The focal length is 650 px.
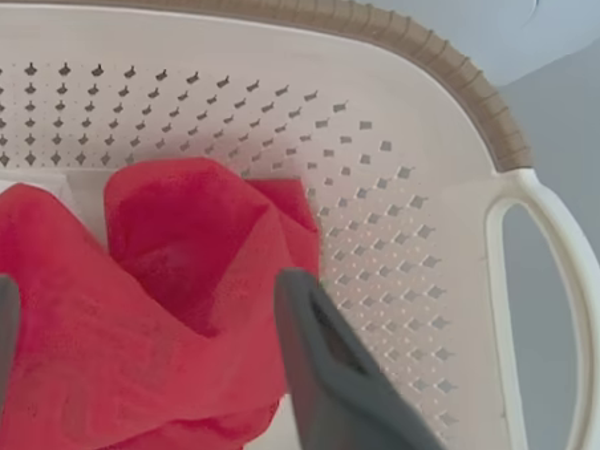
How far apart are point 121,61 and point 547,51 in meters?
0.230

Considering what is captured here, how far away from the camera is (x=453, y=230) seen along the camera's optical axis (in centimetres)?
26.5

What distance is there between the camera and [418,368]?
0.276 meters

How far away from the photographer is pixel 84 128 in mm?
286

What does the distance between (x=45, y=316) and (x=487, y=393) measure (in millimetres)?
162

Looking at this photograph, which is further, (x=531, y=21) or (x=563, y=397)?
(x=563, y=397)

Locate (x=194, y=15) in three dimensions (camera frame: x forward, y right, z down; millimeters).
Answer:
(226, -37, -74)

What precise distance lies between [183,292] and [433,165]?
0.109 meters

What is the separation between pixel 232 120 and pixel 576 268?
5.88 inches

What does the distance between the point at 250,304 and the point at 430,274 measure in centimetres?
8.2

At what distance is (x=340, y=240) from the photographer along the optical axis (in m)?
0.315

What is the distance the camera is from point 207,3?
22.9 centimetres

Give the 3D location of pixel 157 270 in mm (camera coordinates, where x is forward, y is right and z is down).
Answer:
(265, -59, 20)

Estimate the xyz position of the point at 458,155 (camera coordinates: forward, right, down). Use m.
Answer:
(0.257, 0.058, -0.025)

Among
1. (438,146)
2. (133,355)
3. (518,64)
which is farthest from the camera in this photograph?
(518,64)

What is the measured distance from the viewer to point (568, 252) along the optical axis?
221 mm

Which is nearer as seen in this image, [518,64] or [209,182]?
[209,182]

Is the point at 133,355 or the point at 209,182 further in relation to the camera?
the point at 209,182

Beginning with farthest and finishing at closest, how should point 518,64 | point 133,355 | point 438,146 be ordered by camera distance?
point 518,64
point 438,146
point 133,355

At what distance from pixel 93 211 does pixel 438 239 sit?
160mm

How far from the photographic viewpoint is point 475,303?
0.258 metres

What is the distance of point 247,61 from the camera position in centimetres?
25.4

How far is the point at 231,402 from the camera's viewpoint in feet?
0.744
